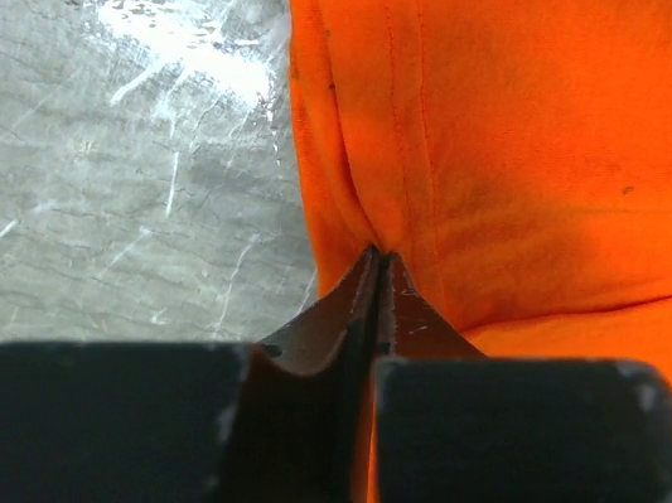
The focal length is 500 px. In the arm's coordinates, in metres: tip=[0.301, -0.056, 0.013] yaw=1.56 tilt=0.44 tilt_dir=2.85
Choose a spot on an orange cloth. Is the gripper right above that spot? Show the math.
Orange cloth: at (567, 130)
Where the gripper would land: (381, 256)
Error right in the picture ≈ 0.052 m
Error up in the picture ≈ 0.041 m
Picture right, in the arm's axes = (cos(yaw), sin(yaw)) = (cos(1.56), sin(1.56)) = (0.011, 1.000)
Picture up, in the arm's axes = (-sin(yaw), cos(yaw)) = (-1.000, 0.011)
Move = error right * picture right + error up * picture up = 0.052 * (0.011, 1.000) + 0.041 * (-1.000, 0.011) = (-0.040, 0.052) m
Target = tip + move = (0.301, -0.056) + (-0.040, 0.052) = (0.261, -0.004) m
Length of the move = sqrt((-0.040)^2 + 0.052^2) = 0.066 m
Lined up (within 0.02 m)? 0.066 >= 0.02, so no
